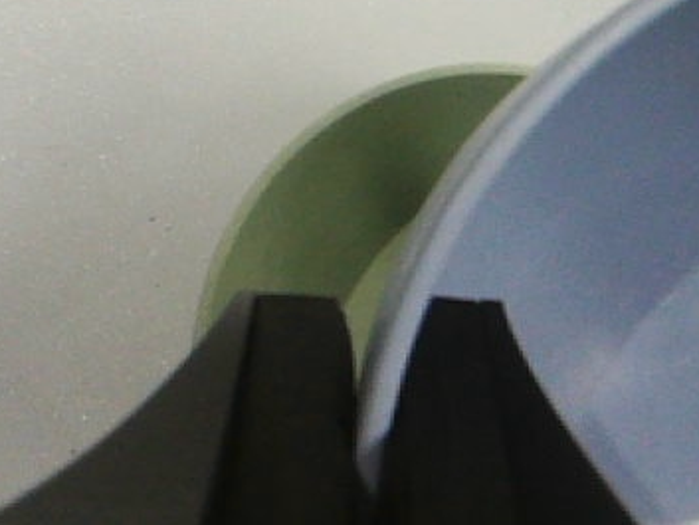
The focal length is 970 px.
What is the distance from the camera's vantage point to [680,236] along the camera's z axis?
0.517 ft

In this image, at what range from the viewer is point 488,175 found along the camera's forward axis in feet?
0.432

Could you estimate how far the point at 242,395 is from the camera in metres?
0.096

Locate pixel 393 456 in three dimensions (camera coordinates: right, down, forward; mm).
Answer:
(4, 18, 92)

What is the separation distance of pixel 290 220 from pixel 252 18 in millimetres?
77

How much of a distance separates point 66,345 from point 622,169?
16.7 centimetres

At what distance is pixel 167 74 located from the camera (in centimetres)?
26.7

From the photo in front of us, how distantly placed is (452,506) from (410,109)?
14.8cm

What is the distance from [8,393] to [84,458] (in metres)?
0.191

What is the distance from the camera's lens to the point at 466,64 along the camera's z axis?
27.9cm

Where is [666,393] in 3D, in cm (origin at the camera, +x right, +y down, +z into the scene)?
(5.2, 2.1, 16.4)

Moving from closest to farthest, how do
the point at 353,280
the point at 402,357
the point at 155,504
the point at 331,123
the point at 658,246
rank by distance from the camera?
1. the point at 155,504
2. the point at 402,357
3. the point at 658,246
4. the point at 331,123
5. the point at 353,280

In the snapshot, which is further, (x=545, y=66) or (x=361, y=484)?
(x=545, y=66)

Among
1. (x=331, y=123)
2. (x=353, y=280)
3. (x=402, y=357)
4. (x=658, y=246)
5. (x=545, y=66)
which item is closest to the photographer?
(x=402, y=357)

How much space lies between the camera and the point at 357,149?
0.222 metres

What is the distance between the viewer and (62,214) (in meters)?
0.263

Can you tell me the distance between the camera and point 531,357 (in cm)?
15.7

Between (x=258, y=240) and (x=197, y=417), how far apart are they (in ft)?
0.425

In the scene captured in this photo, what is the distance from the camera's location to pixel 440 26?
276mm

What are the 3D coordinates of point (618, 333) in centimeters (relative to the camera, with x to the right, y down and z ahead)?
(4.4, 1.2, 16.2)

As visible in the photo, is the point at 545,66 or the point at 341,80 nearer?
the point at 545,66

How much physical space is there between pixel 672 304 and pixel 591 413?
22 mm
